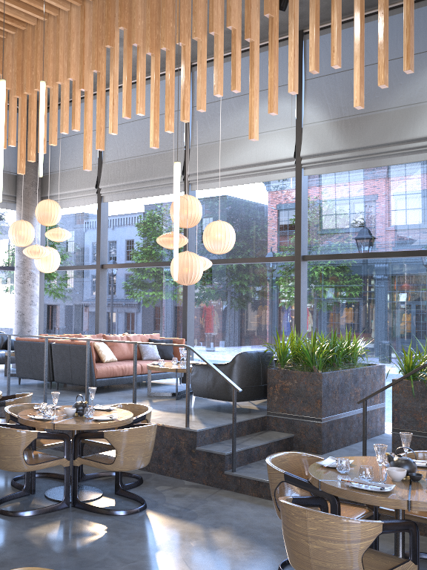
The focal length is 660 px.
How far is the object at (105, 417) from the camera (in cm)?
599.0
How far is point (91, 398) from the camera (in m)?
6.462
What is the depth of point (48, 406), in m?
6.522
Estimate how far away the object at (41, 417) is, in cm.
600.9
